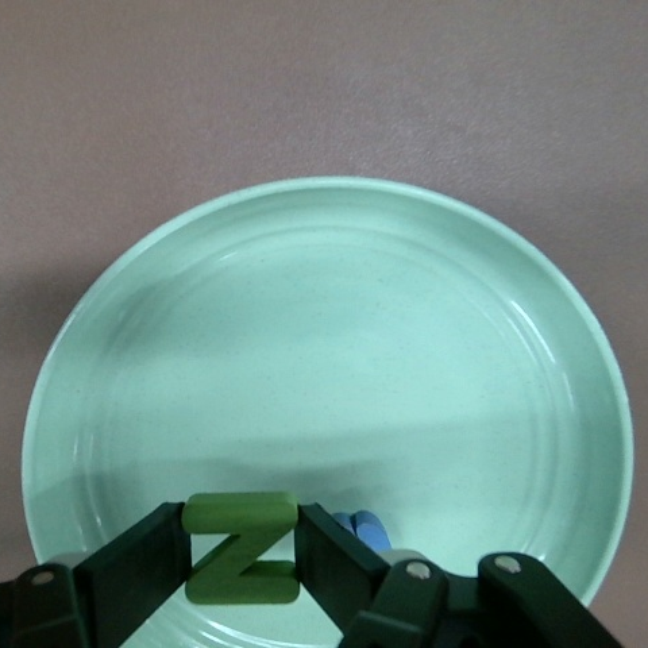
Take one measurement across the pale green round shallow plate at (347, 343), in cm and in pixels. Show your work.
Actual size ≈ 18.0 cm
Edges: (48, 357), (626, 401)
Apparent size = sqrt((626 - 48)^2 + (401 - 357)^2) = 580 px
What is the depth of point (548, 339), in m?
0.172
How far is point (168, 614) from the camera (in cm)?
19.3
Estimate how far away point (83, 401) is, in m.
0.174
